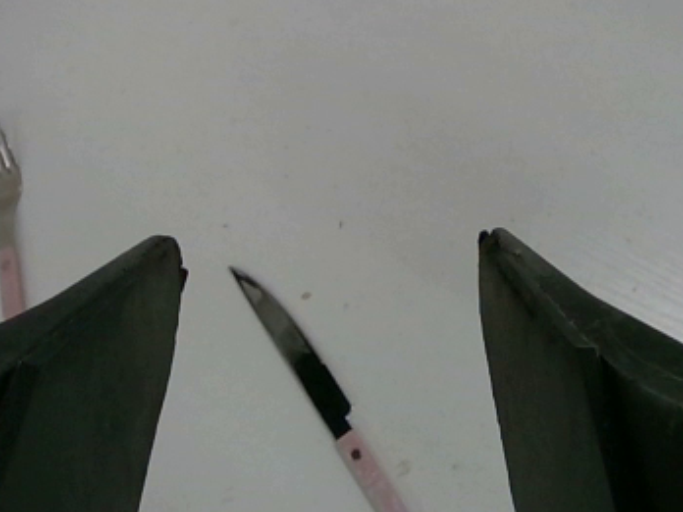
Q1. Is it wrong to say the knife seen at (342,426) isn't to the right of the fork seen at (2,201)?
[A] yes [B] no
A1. A

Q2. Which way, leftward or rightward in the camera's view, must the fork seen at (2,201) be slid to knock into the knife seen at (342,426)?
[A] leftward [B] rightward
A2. B

